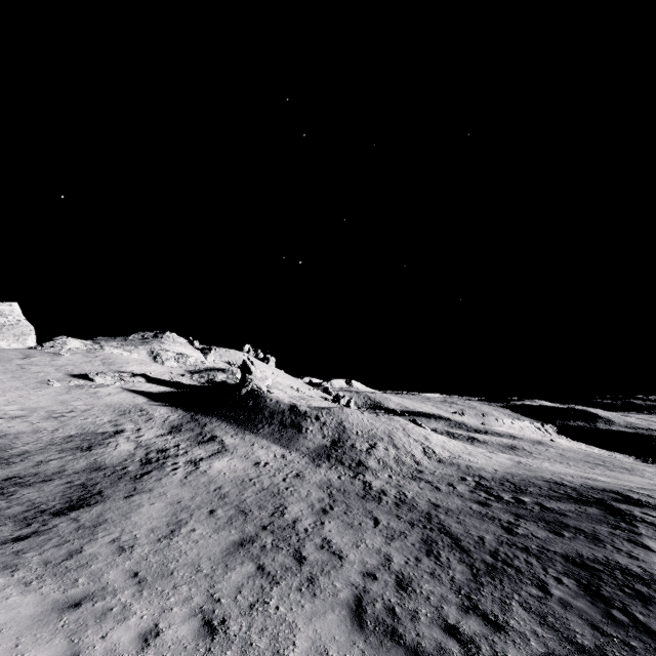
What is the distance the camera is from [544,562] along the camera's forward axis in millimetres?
9367

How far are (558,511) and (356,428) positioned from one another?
15.2m

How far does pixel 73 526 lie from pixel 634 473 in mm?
84386

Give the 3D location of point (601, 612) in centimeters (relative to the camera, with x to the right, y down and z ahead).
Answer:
(609, 634, 732)

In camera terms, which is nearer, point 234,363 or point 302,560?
point 302,560

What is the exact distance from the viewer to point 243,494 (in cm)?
1375

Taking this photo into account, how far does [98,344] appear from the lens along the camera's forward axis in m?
45.1

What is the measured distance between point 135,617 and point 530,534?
1177 cm

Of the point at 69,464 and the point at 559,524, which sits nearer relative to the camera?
the point at 559,524

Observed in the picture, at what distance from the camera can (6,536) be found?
8.93 meters

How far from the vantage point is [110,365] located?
3847 centimetres

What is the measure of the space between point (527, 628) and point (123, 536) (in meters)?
10.4

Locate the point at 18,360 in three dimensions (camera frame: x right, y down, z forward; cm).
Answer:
(-3033, 317, 3219)

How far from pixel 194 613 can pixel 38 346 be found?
43680 mm

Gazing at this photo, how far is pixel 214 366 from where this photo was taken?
50812 mm

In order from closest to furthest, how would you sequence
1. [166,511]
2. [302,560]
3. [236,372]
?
[302,560]
[166,511]
[236,372]

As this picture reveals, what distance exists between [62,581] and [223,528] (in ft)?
14.2

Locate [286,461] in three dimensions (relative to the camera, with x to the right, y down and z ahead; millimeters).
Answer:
(-2452, 7901, 19375)

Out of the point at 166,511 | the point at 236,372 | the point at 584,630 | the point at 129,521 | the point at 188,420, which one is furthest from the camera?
the point at 236,372

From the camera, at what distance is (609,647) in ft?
20.9

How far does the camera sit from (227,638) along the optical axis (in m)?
6.06

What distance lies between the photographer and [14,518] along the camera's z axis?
1016 cm

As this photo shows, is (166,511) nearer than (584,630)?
No
